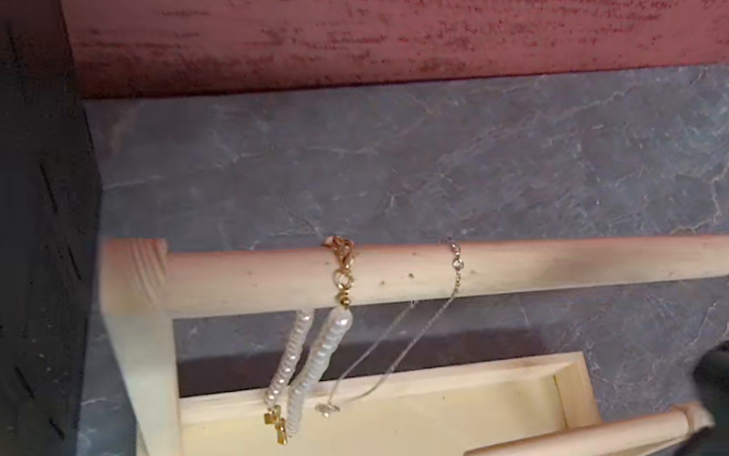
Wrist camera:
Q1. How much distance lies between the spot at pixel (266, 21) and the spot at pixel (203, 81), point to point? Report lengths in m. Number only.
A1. 0.076

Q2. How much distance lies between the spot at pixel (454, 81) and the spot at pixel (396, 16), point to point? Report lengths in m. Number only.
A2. 0.100

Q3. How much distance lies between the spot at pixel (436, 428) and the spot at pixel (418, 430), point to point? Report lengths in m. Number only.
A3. 0.013

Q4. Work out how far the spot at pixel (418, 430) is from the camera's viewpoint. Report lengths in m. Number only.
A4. 0.428

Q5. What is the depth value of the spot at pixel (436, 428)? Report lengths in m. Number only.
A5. 0.431

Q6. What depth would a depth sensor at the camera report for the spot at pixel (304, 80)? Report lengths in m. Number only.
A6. 0.552

